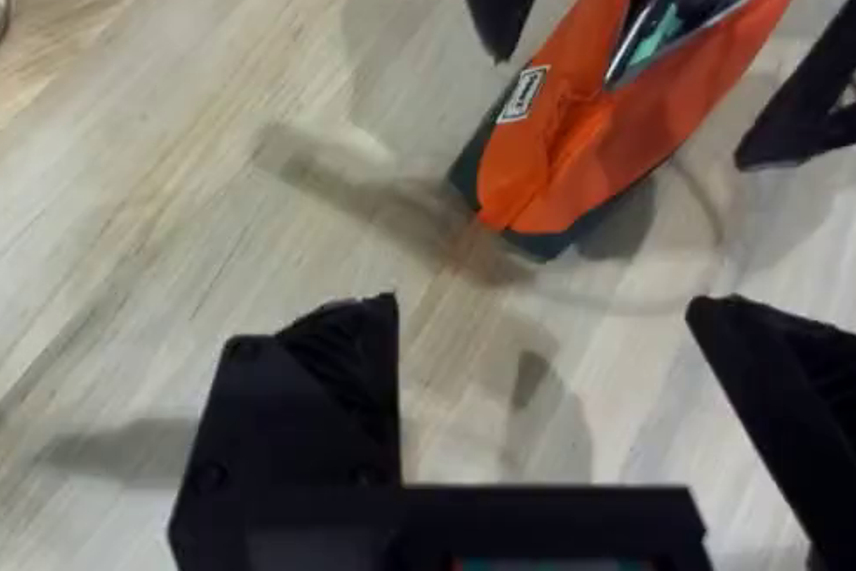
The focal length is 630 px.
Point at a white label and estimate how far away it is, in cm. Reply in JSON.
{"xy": [517, 108], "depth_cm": 33.5}
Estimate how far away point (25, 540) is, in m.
0.275
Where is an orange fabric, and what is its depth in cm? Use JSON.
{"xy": [594, 136], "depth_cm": 28.4}
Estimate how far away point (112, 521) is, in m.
0.283
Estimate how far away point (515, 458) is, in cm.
32.4
